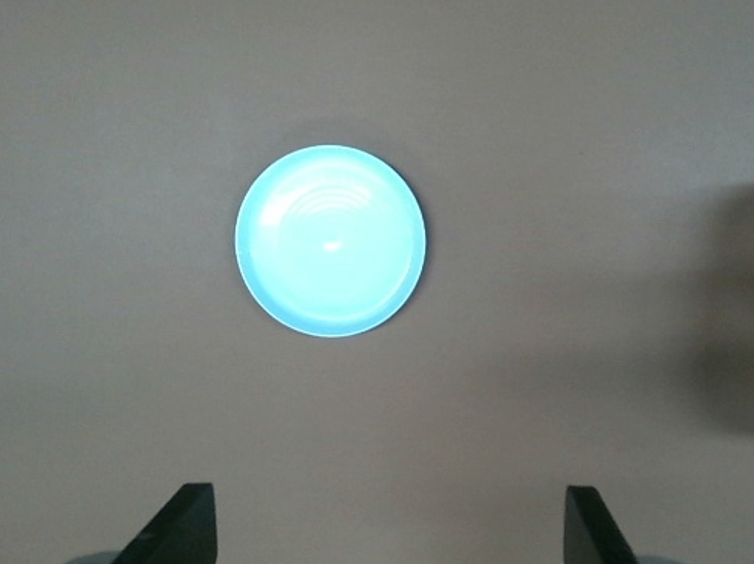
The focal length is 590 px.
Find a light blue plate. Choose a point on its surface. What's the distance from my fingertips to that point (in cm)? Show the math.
Where the fingertips would meet: pixel (389, 519), depth ≈ 16.4 cm
Light blue plate: pixel (328, 228), depth ≈ 58.5 cm
Forward = object depth − fingertip depth = 58.5 − 16.4 = 42.1 cm
Right of the fingertips ≈ -8.7 cm
Down from the fingertips ≈ -12.8 cm
Distance = √(forward² + right² + down²) = √(42.1² + (-8.7)² + (-12.8)²) = 44.9 cm
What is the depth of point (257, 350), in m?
0.608
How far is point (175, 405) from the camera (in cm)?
61.7
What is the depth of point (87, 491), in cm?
63.0
